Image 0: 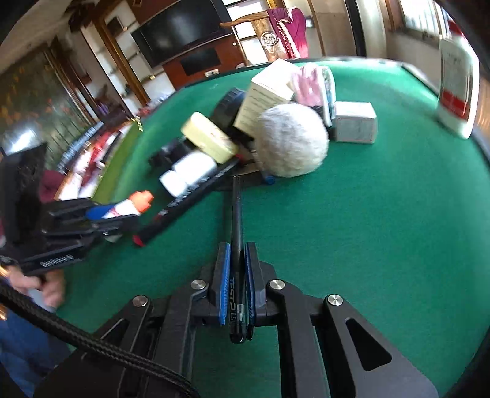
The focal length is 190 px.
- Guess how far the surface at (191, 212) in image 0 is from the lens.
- approx. 191 mm
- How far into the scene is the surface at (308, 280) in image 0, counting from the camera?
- approx. 112 mm
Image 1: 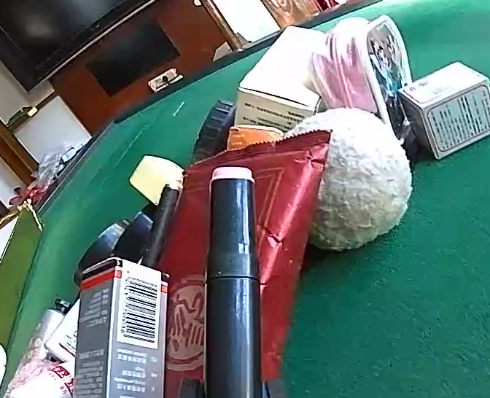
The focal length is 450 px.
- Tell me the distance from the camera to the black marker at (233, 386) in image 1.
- approx. 95 mm
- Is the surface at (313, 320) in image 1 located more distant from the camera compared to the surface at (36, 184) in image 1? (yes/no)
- no
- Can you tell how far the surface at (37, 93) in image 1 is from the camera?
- approx. 2483 mm
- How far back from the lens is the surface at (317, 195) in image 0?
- approx. 150 mm
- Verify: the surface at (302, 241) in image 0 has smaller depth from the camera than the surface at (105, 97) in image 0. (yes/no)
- yes
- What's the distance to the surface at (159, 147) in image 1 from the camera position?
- approx. 520 mm
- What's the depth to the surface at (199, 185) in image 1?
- approx. 192 mm
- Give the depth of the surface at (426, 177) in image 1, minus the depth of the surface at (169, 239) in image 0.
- 48 mm
